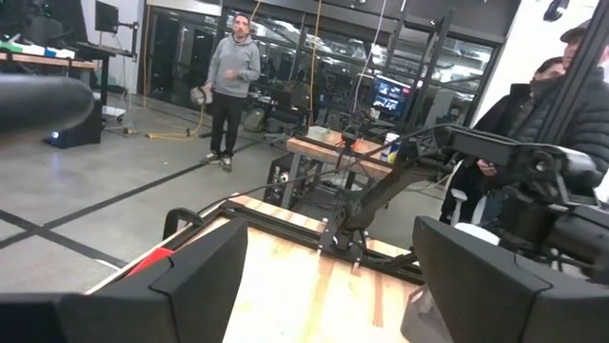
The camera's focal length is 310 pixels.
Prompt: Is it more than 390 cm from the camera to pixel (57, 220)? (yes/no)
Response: no

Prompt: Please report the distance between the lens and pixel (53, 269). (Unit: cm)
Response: approximately 170 cm

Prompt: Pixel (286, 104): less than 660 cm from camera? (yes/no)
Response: yes

